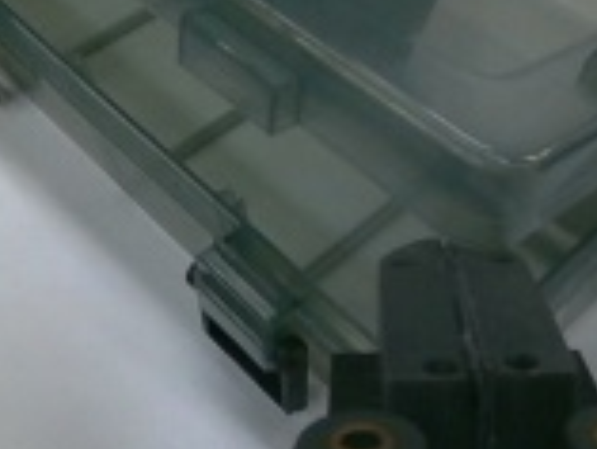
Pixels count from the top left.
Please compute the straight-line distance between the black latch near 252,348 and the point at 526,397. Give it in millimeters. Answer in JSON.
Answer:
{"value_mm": 73}
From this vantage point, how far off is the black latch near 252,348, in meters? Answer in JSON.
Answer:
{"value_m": 0.143}
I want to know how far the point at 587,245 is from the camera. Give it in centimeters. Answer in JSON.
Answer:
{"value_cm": 12.4}
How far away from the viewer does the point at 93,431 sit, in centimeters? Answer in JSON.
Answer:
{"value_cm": 16.4}
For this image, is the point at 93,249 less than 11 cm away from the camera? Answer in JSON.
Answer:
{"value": false}
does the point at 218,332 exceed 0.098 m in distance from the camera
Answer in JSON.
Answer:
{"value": true}
